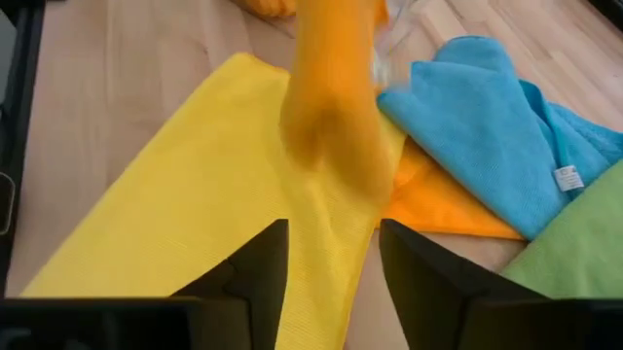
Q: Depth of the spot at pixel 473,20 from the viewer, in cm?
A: around 41.8 centimetres
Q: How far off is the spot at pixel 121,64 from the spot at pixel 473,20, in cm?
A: around 42.5 centimetres
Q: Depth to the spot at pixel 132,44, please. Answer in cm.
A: around 31.4 centimetres
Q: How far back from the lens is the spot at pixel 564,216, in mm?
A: around 261 millimetres
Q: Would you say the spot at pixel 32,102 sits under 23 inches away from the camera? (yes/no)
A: yes
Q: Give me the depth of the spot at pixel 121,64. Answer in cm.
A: around 29.8 centimetres
